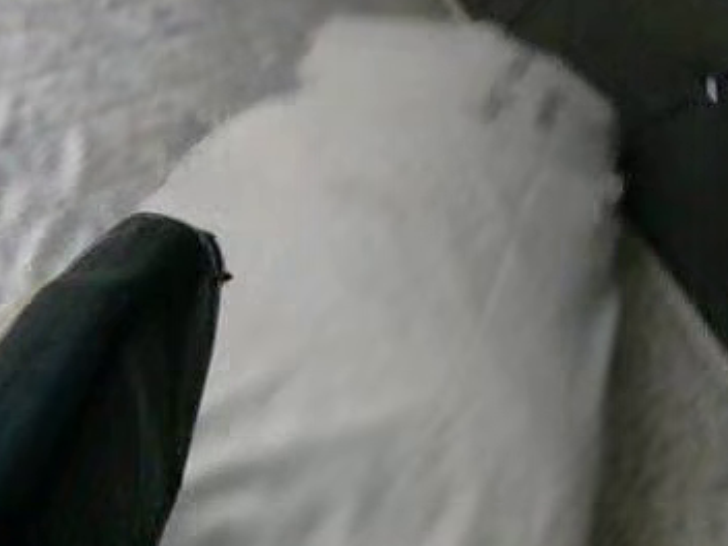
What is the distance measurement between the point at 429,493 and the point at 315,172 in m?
0.21

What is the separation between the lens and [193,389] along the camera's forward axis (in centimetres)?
9.7

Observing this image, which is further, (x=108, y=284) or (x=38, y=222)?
(x=38, y=222)

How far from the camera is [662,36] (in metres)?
0.74

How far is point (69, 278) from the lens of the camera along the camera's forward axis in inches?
3.17

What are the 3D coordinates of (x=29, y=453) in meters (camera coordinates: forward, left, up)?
(0.062, 0.023, -0.013)

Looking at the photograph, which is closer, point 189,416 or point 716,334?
point 189,416

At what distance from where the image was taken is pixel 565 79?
2.336 ft

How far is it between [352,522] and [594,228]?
0.911 feet

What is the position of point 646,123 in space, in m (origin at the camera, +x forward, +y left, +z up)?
(0.772, -0.268, 0.142)

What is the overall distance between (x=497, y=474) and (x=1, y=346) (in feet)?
1.18

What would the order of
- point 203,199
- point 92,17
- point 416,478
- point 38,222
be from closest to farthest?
point 416,478 → point 203,199 → point 38,222 → point 92,17

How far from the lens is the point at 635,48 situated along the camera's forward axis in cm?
78.3

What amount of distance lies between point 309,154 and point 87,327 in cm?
46.0

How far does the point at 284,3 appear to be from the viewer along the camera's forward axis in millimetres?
1078

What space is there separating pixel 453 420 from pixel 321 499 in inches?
2.82

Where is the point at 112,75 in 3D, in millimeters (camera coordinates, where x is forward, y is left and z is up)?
(864, 256, 202)

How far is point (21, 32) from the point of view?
2.964ft

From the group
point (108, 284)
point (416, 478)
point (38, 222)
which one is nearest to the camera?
point (108, 284)

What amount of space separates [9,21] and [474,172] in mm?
627

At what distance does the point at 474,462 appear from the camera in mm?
406

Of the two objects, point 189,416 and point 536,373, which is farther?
point 536,373

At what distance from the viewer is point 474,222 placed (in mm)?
501
